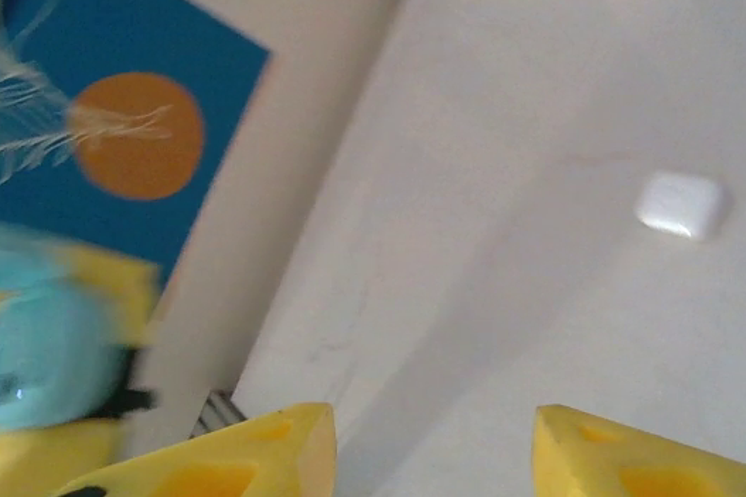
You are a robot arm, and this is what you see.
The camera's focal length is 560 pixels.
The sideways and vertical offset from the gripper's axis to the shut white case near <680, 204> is 18.1cm right and 9.2cm down.
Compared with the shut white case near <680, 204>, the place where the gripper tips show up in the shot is lower.
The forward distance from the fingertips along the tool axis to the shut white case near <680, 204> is 30.2cm.
